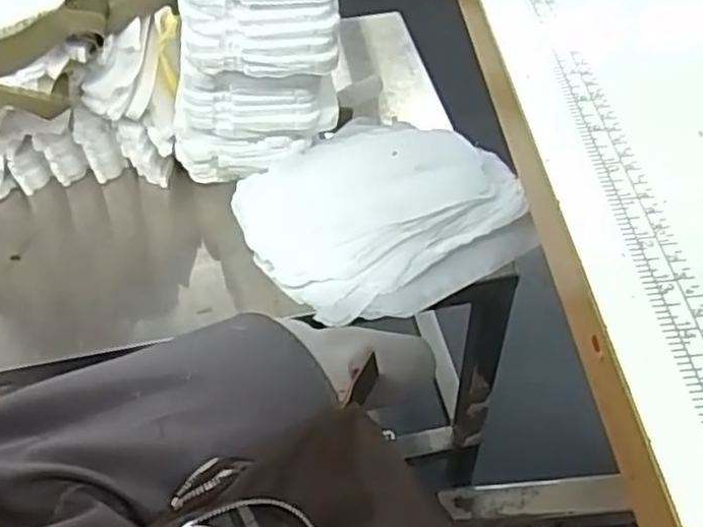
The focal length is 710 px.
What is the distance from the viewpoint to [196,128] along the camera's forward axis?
0.67 meters

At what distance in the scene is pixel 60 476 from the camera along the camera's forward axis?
0.39m

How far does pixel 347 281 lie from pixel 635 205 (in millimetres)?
335

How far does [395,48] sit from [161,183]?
0.33 metres

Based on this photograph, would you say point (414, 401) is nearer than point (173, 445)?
No

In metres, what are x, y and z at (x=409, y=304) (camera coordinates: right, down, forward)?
(0.052, 0.037, 0.635)

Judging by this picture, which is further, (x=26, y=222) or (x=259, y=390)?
(x=26, y=222)

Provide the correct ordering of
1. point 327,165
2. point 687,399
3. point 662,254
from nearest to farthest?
point 687,399
point 662,254
point 327,165

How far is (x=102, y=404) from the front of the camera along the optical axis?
0.43 m

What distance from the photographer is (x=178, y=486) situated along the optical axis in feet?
1.32

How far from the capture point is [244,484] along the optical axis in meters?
0.39

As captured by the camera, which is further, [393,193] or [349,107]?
[349,107]

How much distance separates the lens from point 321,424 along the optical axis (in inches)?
17.51

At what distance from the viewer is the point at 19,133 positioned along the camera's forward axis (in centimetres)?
66.9

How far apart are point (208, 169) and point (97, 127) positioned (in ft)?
0.38

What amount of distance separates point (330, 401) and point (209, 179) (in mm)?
336

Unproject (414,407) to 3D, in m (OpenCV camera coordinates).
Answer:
(0.083, 0.190, 0.931)

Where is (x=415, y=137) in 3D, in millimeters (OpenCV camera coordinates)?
(66, -130, 728)

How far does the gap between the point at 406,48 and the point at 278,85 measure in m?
0.32

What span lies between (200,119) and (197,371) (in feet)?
0.97

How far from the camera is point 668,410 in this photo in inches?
10.38

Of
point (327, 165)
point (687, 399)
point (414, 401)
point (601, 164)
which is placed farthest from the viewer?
point (414, 401)

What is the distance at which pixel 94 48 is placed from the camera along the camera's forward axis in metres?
0.65
